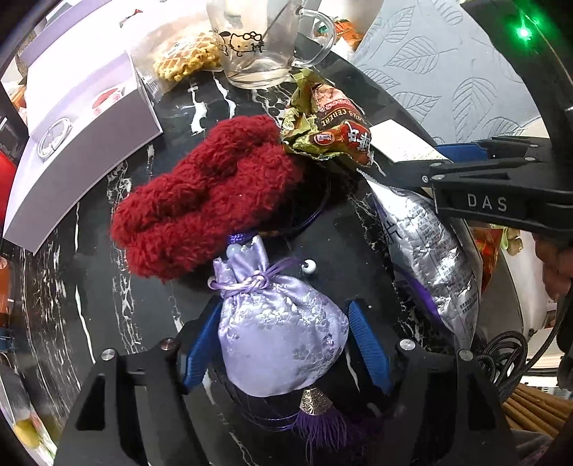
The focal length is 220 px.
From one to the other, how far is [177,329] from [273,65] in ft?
0.757

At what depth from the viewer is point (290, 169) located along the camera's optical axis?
9.6 centimetres

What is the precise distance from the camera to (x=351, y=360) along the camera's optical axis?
112 mm

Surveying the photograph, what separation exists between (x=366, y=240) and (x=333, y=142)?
66mm

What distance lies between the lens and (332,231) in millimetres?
138

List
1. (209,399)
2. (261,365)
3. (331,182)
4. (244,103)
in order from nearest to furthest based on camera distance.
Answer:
(261,365), (209,399), (331,182), (244,103)

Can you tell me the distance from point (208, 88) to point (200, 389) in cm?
27.5

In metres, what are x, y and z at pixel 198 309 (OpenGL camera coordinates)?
(-0.052, -0.040, -0.121)

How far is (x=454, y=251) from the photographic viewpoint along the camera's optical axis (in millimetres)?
87

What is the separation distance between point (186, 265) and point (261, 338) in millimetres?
44

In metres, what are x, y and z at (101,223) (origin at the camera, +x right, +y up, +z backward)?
(-0.156, 0.017, -0.138)

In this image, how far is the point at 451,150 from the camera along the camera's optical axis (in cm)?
13.1

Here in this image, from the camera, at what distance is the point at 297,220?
5.48 inches

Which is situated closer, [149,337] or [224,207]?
[224,207]

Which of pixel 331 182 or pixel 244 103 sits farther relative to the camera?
pixel 244 103

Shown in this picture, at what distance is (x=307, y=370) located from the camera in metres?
0.086

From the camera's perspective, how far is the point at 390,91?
0.347m

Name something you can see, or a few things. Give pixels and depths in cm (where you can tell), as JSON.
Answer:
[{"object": "silver packet", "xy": [430, 251], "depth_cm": 9.3}, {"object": "lilac satin pouch", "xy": [279, 330], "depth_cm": 8.3}, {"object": "black marble table", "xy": [54, 287]}]
